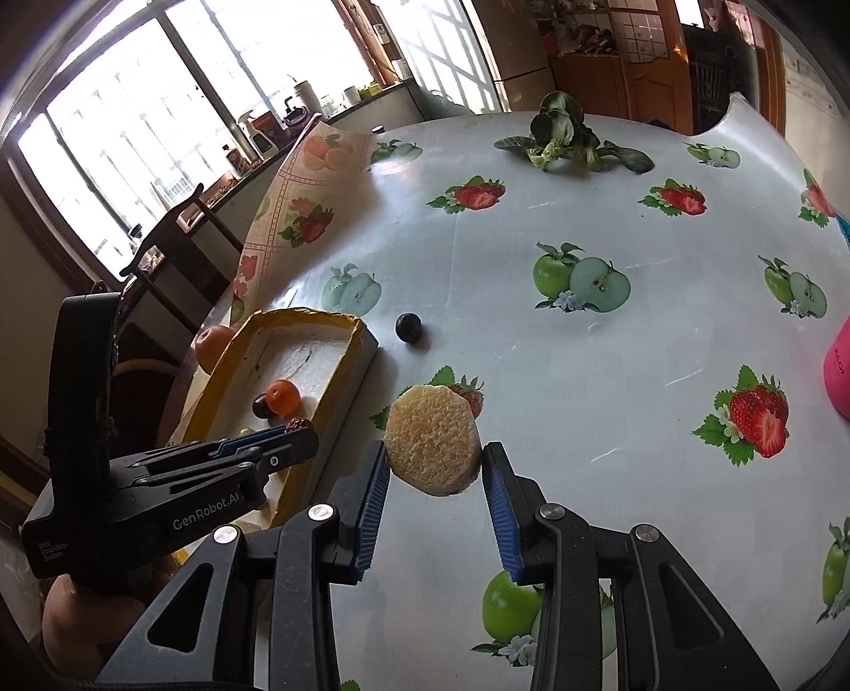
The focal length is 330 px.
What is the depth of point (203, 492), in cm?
9.1
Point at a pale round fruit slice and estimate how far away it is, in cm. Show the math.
Pixel: (432, 440)
Edge pixels: (432, 386), (432, 495)
Size in pixels = 495 − 386 = 109 px
Physical size ≈ 3.9 cm
Distance = focal length × physical size ÷ size in pixels = 330 × 3.9 ÷ 109 = 11.8 cm
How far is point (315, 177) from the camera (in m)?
0.452
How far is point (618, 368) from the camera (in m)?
0.219
